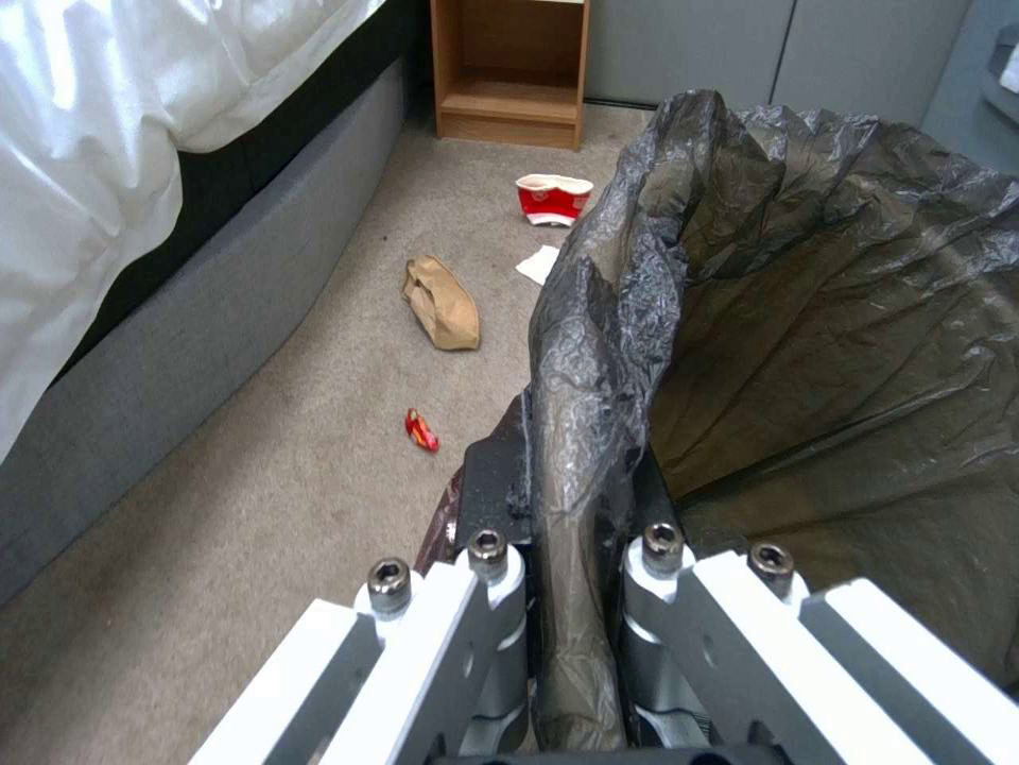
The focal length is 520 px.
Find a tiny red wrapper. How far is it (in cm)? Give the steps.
Position in the image: (421, 428)
Opposite edges: (406, 413), (433, 452)
Size in the image = sqrt((433 - 406)^2 + (452 - 413)^2) = 47 px
Real size ≈ 6.5 cm
Distance = focal length * real size / size in the image = 520 * 6.5 / 47 = 71.9 cm
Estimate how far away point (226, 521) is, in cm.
65.6
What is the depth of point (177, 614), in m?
0.580
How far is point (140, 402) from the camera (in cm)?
65.4
